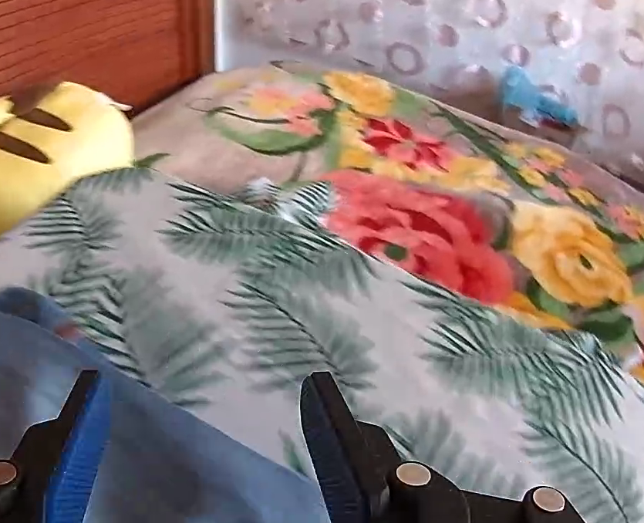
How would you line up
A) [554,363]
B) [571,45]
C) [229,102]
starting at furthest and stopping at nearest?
[571,45] → [229,102] → [554,363]

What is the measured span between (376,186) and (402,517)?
0.863m

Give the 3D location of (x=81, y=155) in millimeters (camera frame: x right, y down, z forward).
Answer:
(-323, -149, 591)

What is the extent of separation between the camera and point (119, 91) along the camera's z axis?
977 mm

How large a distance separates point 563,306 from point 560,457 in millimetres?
583

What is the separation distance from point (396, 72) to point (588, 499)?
187.5cm

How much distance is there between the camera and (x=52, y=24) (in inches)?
28.71

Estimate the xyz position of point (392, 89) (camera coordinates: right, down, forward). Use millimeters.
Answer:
(209, -460, 1253)

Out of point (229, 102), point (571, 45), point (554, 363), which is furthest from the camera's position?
point (571, 45)

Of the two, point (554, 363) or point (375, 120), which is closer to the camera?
point (554, 363)

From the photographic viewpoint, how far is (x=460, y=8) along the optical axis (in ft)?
5.325

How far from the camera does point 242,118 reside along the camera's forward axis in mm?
945

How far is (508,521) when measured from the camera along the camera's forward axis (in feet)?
0.240

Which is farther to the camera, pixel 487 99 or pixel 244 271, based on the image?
pixel 487 99

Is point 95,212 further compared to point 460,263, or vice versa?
point 460,263

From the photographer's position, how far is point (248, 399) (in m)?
0.242

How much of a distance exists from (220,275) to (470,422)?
0.180 metres

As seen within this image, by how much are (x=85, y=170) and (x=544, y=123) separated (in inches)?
61.09

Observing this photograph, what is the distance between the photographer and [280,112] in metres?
1.019

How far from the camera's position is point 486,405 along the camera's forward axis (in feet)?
0.864

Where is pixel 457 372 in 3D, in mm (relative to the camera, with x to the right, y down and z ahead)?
(83, 64, 278)

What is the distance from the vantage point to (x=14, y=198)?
50.6 centimetres

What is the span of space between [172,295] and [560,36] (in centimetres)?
182.3
